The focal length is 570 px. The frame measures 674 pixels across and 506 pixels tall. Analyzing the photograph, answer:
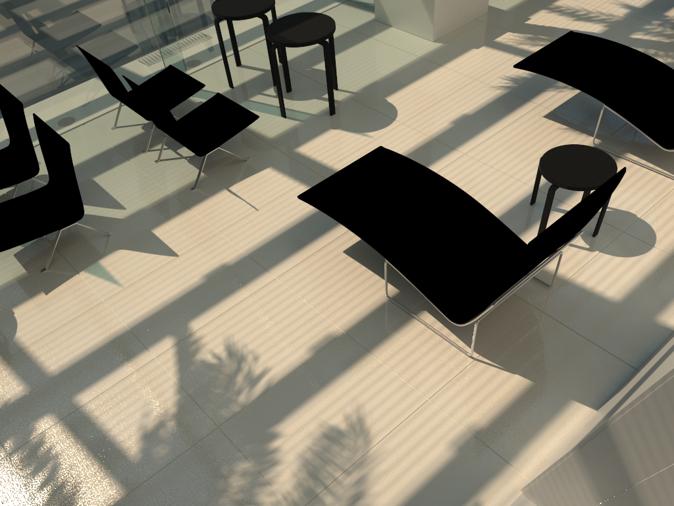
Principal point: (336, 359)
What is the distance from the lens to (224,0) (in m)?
6.16

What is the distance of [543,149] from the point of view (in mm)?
5339

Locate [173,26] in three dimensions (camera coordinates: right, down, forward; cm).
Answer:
(-169, -344, 592)

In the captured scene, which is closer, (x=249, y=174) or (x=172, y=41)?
(x=249, y=174)

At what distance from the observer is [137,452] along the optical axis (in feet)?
12.2

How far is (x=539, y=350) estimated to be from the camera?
12.9 feet

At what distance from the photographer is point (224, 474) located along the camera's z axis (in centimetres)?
357

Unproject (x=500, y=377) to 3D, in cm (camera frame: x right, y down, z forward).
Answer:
(109, 12, 383)

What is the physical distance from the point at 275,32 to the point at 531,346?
13.1 ft

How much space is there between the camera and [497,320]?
13.6ft

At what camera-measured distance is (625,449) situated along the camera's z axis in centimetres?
241

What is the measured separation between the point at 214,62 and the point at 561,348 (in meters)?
5.54

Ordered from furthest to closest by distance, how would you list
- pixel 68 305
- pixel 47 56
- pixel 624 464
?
pixel 47 56
pixel 68 305
pixel 624 464

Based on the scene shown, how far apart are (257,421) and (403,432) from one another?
0.96 m

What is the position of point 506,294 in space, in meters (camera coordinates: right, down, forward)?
(1.02, -0.39, 3.45)

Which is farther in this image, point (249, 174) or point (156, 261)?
point (249, 174)

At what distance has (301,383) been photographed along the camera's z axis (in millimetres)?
3942

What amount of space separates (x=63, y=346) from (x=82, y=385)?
0.45m

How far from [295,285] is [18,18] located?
12.6 ft

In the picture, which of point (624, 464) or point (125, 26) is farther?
point (125, 26)

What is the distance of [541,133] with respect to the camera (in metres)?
5.50

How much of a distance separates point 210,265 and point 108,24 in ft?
10.6

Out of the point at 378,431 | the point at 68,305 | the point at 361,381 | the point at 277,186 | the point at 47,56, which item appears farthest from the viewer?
the point at 47,56
